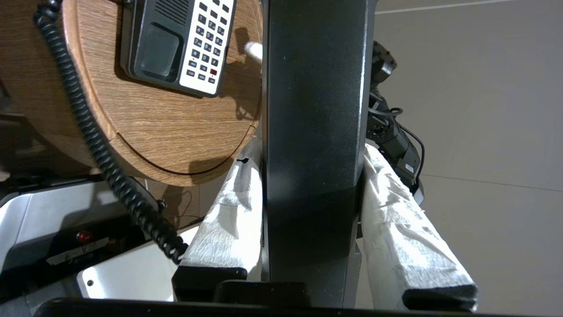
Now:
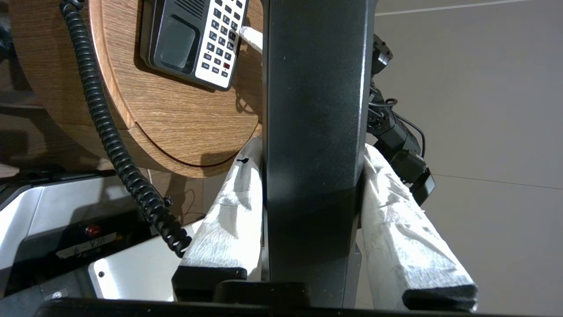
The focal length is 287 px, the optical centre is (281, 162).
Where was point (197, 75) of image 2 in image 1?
[181, 82]
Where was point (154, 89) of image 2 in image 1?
[137, 98]
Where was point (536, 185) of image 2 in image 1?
[533, 186]
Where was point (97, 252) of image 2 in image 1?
[89, 258]
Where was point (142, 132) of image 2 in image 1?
[125, 143]
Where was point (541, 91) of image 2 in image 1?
[538, 91]
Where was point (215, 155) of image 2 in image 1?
[204, 162]
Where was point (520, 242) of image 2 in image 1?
[517, 243]
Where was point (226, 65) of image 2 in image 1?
[213, 71]
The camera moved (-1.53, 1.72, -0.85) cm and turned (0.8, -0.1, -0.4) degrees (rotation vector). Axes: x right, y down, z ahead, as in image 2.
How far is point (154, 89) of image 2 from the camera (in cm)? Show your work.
Same point in image 1: (137, 98)
Lens distortion: small
Without the rotation = (137, 98) rotated by (-0.8, 0.1, 0.4) degrees = (138, 101)
Disparity in x = 138 - 154 = -16 px
Pixels from centre = 138 - 281 = -143 px
Depth = (focal length × move right - pixels from centre × move ahead) / disparity = (287 × (-1.53) - (-143) × (-0.85)) / (-16) = (-439.11 - 121.55) / (-16) = -560.66 / (-16) = 35.0 cm
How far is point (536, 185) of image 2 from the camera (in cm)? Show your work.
Same point in image 1: (533, 186)
Lens distortion: small
Without the rotation = (533, 186) rotated by (-0.8, 0.1, 0.4) degrees = (534, 192)
Disparity in y = 192 - 185 = 7 px, too small to triangulate
Depth by eye ≈ 75.7 cm
